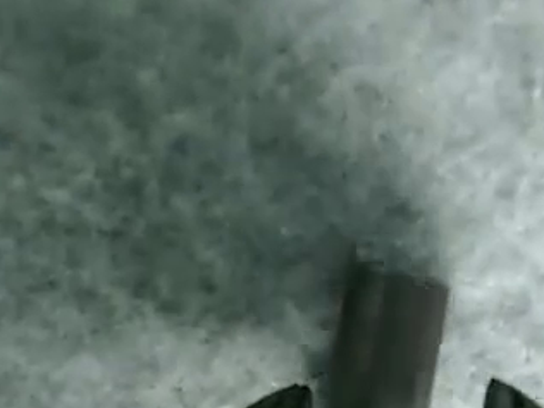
Question: Pixel <260, 303> is how far from the camera? Roughly is fine. Write numbers in words.
Answer: fourteen centimetres

Question: How far off is the dark sleeve at <384, 362> from whoever took this picture? Roughly is fine. Write numbers in words.
Answer: thirteen centimetres

Question: Where along the depth axis is pixel <326, 209>, counting from the camera? Roughly is fine. Write numbers in words.
Answer: fourteen centimetres

Question: Looking at this photo, what's the depth of pixel <362, 362>? Roughly is fine. Write numbers in words.
Answer: thirteen centimetres

Question: In the actual world, the dark sleeve at <384, 362> is how far from pixel <74, 348>? Roughly is fine. Write numbers in words.
Answer: six centimetres

